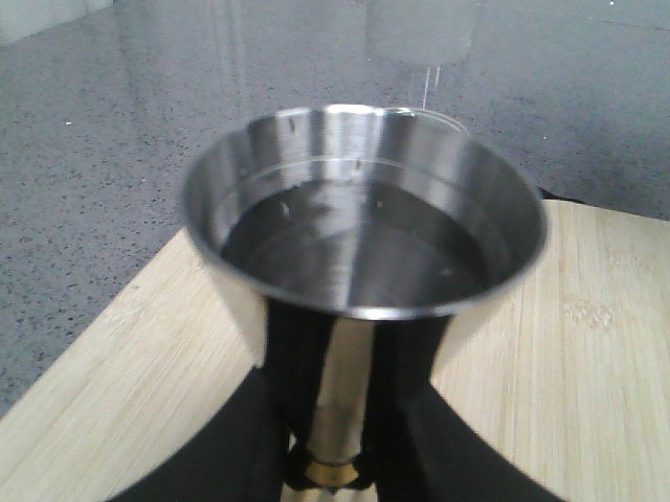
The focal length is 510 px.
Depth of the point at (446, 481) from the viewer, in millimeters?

63

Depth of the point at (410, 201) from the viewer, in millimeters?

97

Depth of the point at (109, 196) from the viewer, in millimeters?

305

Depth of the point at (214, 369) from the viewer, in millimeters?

188

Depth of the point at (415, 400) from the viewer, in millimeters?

77

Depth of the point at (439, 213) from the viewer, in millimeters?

94

